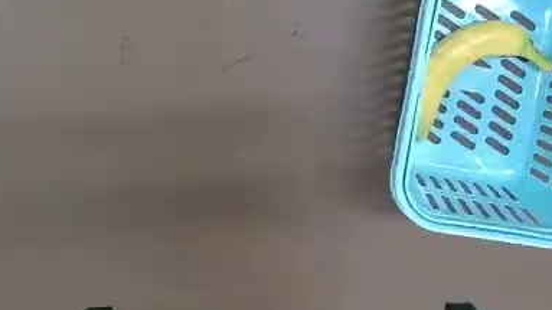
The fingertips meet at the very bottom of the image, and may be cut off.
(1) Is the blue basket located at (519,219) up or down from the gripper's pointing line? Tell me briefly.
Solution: It's down.
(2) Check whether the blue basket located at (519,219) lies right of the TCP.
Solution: yes
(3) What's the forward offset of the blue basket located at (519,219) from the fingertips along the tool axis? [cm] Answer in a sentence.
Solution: The forward offset of the blue basket located at (519,219) from the gripper's fingertips along the gripper's pointing direction is 38.3 centimeters.
